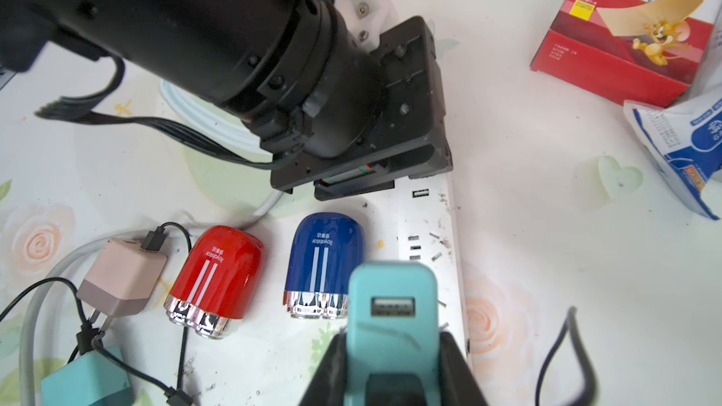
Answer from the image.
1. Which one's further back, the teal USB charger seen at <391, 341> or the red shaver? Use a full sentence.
Between the teal USB charger seen at <391, 341> and the red shaver, the one lying at greater depth is the red shaver.
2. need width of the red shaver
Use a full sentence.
The real width of the red shaver is roughly 5.3 cm.
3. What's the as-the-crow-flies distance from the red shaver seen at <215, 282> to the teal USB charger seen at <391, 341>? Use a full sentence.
The straight-line distance between the red shaver seen at <215, 282> and the teal USB charger seen at <391, 341> is 19.2 cm.
